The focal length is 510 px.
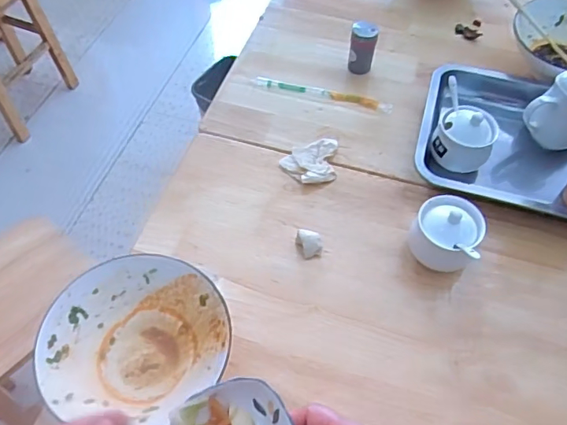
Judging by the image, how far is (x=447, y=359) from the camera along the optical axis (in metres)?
0.617

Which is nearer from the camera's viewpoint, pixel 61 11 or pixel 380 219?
pixel 380 219

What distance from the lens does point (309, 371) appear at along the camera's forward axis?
0.598m

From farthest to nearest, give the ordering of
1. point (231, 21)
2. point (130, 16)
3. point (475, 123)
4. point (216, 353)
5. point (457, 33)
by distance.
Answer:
point (130, 16) → point (231, 21) → point (457, 33) → point (475, 123) → point (216, 353)

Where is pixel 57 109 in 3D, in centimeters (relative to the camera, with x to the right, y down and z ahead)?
(-87.5, -39.8, 196.7)

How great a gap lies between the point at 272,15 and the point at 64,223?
1013mm

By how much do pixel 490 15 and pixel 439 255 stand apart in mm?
599

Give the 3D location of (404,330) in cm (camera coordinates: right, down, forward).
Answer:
(14.8, 14.6, 62.9)

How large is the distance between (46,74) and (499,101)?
1.857m

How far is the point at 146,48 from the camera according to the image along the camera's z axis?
2.754 m

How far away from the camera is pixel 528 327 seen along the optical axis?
0.640 meters

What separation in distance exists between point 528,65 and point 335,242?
0.487 metres

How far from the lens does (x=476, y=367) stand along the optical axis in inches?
24.16

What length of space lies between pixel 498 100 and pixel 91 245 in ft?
4.015

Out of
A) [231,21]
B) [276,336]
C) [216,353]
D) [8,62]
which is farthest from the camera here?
[231,21]

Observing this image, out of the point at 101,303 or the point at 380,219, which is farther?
the point at 380,219

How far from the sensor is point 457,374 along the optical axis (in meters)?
0.608

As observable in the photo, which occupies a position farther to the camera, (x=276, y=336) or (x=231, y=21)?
(x=231, y=21)

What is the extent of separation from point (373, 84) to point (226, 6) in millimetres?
1648

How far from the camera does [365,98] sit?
2.850 ft

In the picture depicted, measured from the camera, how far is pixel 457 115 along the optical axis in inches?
29.23

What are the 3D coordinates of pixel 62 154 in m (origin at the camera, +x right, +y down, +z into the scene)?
(-0.778, -0.204, 1.787)

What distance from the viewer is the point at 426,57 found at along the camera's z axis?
950 millimetres
